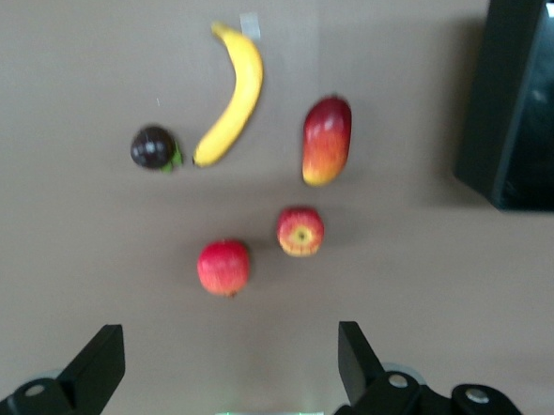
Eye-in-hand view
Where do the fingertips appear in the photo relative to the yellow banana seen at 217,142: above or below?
below

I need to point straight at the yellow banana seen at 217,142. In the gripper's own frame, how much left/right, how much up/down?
left by 1.7 in / up by 4.0 in

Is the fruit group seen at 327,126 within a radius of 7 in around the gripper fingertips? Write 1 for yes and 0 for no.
0

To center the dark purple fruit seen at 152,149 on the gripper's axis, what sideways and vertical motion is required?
left by 5.0 in / up by 3.6 in

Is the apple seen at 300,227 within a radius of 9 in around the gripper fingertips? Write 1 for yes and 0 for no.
0

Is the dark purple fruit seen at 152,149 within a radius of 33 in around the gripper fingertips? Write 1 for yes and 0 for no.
1

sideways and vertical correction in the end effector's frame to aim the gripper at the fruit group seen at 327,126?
right by 3.9 in / up by 4.8 in

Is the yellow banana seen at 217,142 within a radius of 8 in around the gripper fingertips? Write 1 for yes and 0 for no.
0

